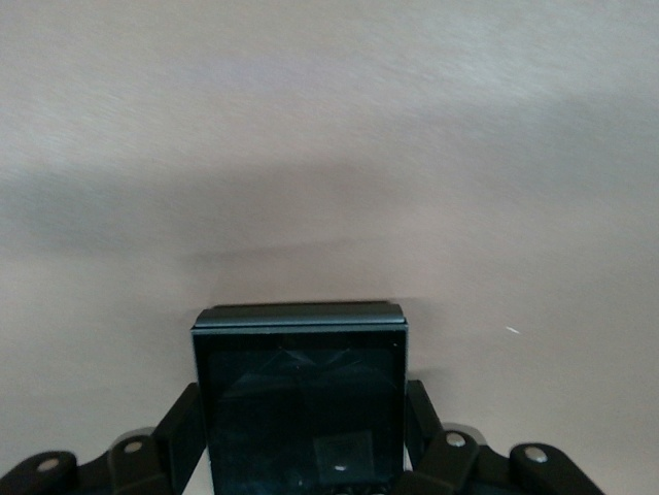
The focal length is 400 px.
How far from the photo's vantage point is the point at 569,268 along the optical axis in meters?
0.14

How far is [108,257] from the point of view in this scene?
0.13 meters

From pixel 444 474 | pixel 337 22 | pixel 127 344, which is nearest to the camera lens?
pixel 444 474

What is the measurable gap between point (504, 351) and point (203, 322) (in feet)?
0.34

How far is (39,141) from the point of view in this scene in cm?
12.5

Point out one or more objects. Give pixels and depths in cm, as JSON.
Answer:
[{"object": "black phone", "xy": [298, 360], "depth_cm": 12.7}]

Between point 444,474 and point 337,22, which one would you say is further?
point 337,22

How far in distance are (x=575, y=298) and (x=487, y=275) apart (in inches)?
1.29

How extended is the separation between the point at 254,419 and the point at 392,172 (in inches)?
3.64

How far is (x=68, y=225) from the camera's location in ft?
0.43

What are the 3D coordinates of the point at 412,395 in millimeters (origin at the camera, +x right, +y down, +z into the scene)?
(28, 50, 137)

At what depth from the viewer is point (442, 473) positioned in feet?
0.30

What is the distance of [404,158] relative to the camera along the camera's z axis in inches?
4.99

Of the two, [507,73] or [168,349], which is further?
[168,349]

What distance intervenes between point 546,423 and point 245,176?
0.14m

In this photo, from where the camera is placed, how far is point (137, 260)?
5.28 inches

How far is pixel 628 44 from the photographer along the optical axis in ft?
0.39

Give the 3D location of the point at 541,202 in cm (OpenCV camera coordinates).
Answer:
(6.9, -1.5, 13.0)
